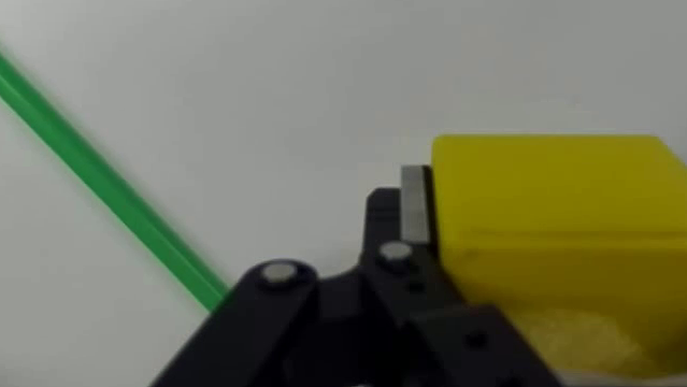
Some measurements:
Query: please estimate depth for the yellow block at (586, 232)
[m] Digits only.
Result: 0.121
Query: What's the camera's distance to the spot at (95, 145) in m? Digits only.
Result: 0.220
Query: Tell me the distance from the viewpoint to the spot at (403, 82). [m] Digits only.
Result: 0.206
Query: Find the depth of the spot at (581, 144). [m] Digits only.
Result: 0.160
